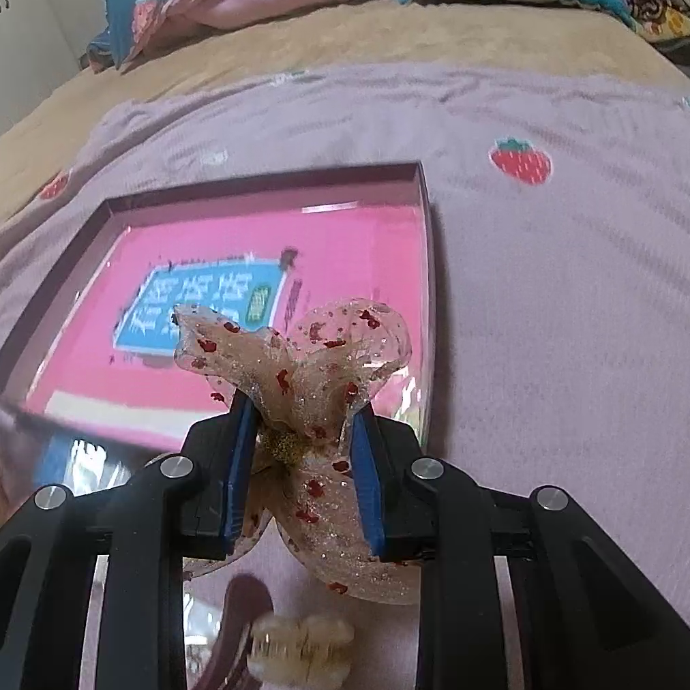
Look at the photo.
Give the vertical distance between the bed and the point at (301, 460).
8.8 centimetres
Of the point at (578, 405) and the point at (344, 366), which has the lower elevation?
The point at (578, 405)
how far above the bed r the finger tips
8.4 centimetres
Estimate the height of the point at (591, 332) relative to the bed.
0.0 centimetres
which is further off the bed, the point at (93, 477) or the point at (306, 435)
The point at (306, 435)
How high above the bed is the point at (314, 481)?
8.4 centimetres
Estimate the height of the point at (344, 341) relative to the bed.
9.3 centimetres
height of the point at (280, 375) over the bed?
10.2 centimetres
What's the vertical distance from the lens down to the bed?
19.9 centimetres
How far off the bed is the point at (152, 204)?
2.2 centimetres
